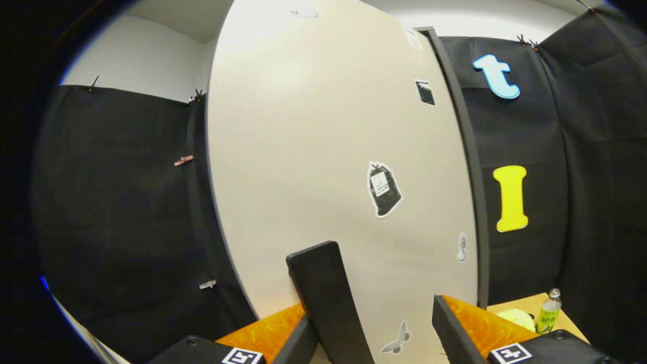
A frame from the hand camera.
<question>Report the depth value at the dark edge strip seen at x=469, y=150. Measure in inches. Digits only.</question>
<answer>12.7</answer>
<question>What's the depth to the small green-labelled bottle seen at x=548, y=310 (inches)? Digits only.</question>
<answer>12.5</answer>
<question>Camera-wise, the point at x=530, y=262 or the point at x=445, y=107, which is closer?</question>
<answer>point at x=445, y=107</answer>
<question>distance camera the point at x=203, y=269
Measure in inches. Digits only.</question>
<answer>38.3</answer>
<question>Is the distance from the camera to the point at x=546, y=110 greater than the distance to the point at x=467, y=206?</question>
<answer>Yes</answer>
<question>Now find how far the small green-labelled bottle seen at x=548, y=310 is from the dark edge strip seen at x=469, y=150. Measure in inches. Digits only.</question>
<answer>22.7</answer>
